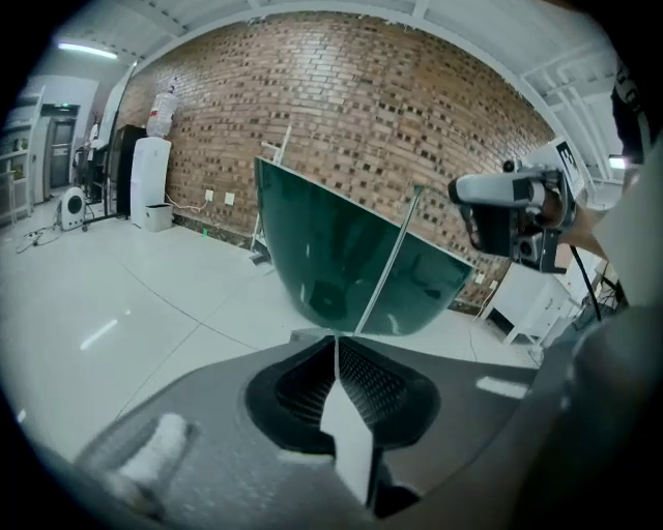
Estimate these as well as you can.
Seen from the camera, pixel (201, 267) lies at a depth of 83 centimeters.
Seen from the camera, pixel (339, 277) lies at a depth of 55 centimeters.
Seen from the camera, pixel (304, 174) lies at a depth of 101 centimeters.
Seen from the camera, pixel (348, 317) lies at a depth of 66 centimeters.
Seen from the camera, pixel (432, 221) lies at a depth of 105 centimeters.
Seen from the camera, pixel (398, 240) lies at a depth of 39 centimeters.
